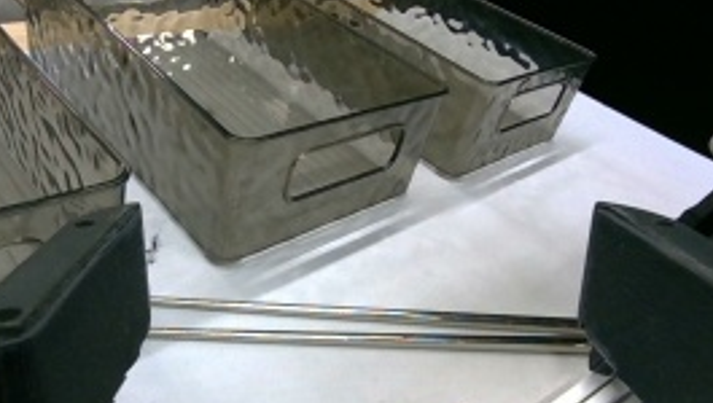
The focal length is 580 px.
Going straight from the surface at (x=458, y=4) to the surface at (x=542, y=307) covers 316 millimetres.
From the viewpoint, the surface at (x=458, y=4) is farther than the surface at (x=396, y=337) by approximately 254 millimetres.
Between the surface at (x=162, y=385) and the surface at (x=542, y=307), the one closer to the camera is the surface at (x=162, y=385).
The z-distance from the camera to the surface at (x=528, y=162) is 462 millimetres.
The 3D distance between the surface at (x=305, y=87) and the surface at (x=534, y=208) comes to 184 millimetres.
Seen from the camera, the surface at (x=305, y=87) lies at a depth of 429 millimetres.
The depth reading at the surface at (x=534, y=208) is 410 millimetres.
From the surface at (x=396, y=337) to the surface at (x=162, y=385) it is 110 millimetres.
